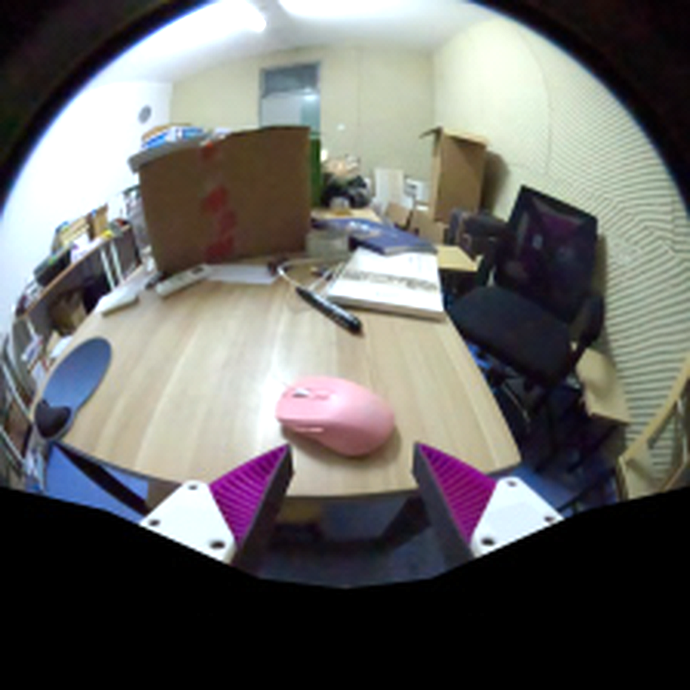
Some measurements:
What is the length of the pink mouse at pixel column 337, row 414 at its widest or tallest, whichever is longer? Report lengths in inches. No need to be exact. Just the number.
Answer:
4
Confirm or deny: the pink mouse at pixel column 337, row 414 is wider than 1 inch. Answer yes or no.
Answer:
yes
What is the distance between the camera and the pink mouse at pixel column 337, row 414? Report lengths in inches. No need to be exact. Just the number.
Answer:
9
